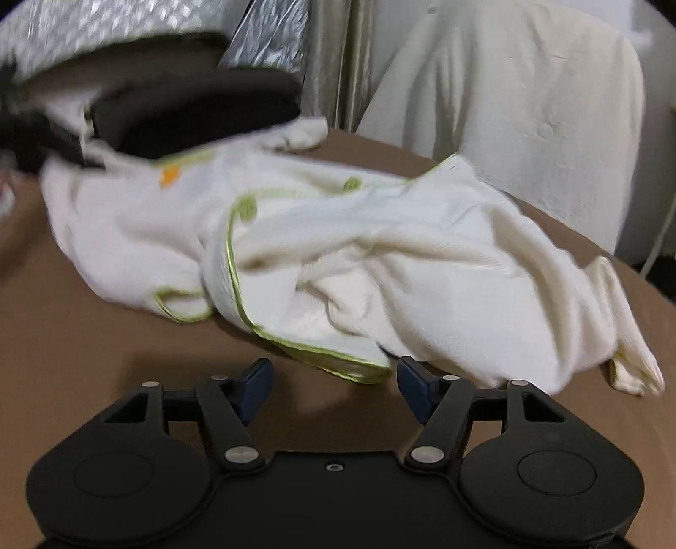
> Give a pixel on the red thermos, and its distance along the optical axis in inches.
not in view
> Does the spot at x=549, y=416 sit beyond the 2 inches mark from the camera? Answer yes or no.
yes
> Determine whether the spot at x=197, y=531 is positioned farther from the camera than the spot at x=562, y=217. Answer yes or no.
no
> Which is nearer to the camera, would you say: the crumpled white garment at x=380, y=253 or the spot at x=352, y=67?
crumpled white garment at x=380, y=253
